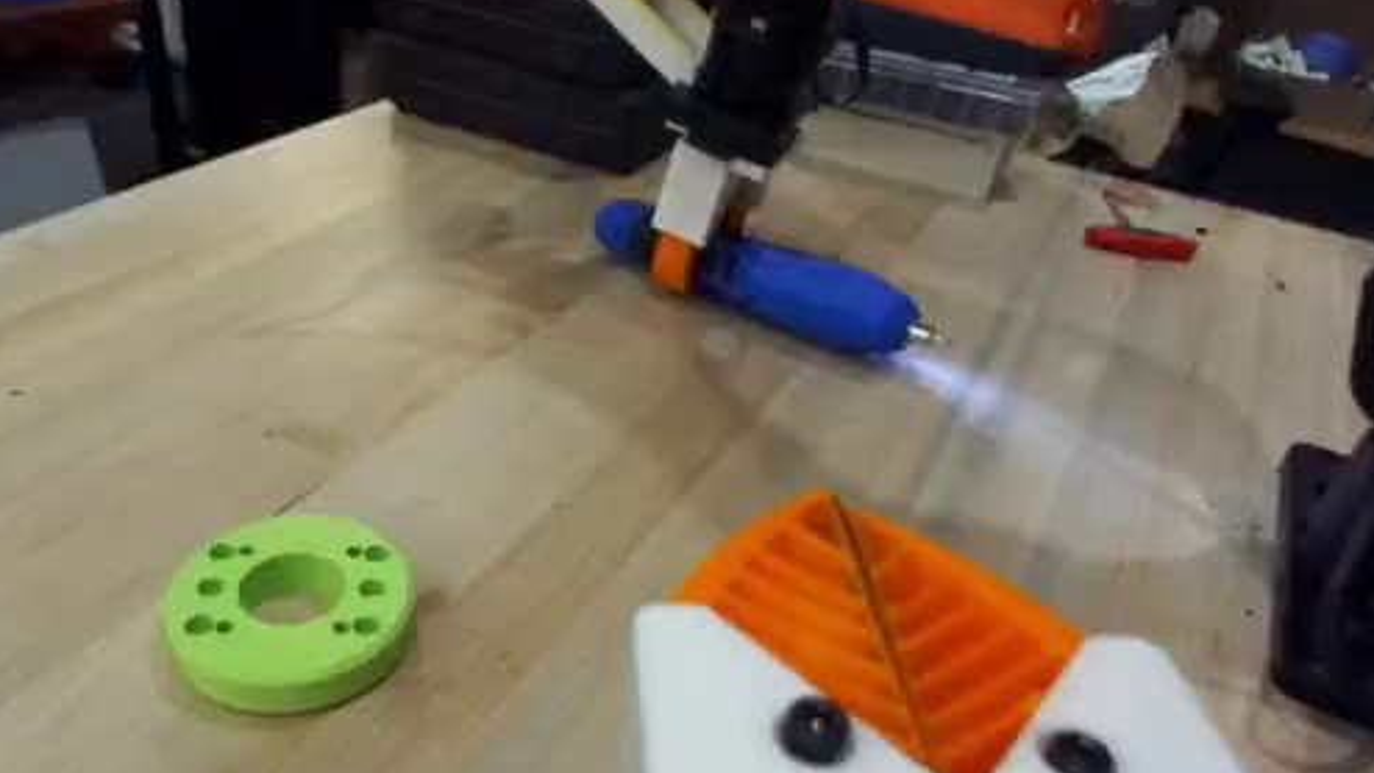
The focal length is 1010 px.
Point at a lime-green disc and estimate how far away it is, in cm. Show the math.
Position in the image: (271, 665)
Edges: (162, 615), (413, 615)
Size in the image = 413 - 162 = 251 px
Actual size: about 8.7 cm
Depth = focal length * actual size / size in the image = 1010 * 8.7 / 251 = 35.0 cm
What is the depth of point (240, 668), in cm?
34.2
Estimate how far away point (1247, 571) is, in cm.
46.0
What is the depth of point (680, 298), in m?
0.62
